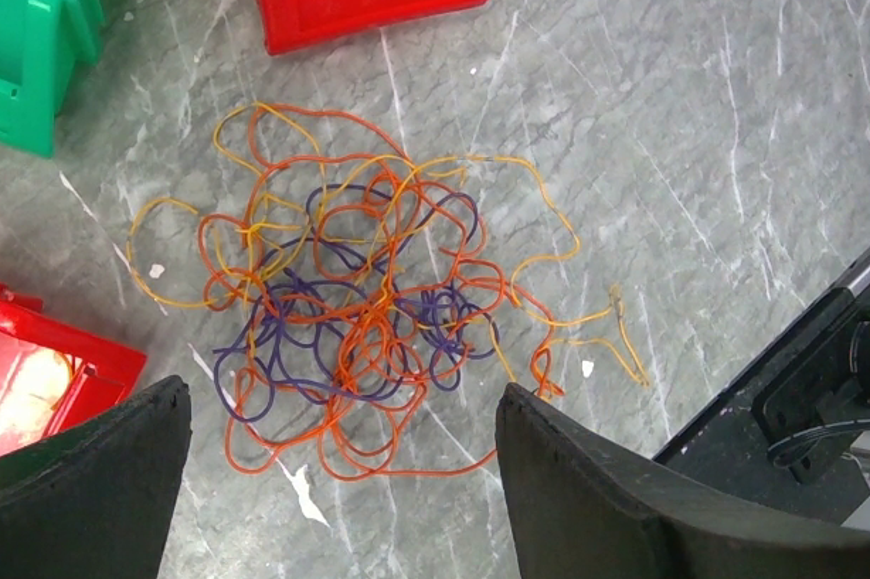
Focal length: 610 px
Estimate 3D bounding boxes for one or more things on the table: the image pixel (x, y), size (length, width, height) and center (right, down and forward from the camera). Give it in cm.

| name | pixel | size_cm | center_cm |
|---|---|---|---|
| orange string | [383, 373] | [21.8, 18.6, 2.5] | [-0.8, 0.5, 31.7] |

